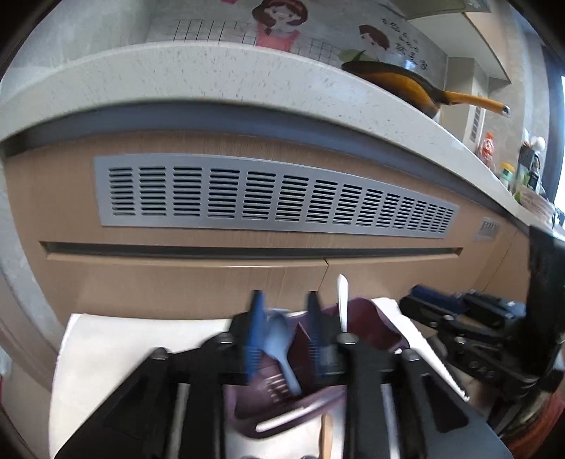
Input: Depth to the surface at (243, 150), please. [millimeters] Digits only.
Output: 194
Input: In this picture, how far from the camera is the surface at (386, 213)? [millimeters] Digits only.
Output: 285
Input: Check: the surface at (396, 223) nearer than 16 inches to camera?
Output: Yes.
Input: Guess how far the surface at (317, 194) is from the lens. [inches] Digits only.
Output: 9.5
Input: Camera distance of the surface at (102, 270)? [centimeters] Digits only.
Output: 21.0
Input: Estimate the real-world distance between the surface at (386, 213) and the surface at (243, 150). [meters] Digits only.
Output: 0.212
